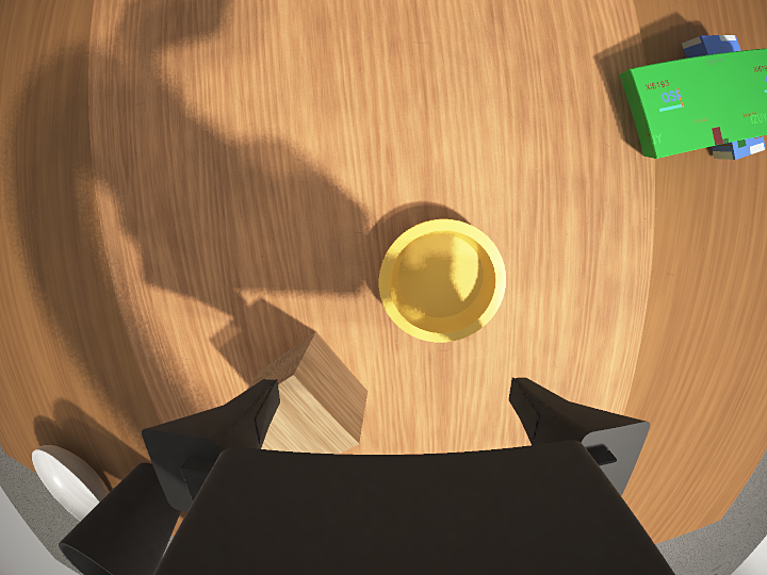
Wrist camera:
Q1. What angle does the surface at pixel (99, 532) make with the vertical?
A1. ~6°

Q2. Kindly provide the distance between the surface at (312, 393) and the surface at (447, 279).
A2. ~8.2 centimetres

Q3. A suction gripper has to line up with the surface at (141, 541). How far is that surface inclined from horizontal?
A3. ~84°

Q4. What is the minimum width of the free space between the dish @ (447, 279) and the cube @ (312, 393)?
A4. ~4.0 centimetres

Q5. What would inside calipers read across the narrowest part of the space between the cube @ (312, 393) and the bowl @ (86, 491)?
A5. ~23.1 centimetres

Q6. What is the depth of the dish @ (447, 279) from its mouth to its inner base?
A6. ~1.1 centimetres

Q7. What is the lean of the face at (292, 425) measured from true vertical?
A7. ~90°

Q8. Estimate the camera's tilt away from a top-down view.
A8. ~18°

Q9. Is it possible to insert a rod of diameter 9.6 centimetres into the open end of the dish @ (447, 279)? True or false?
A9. false

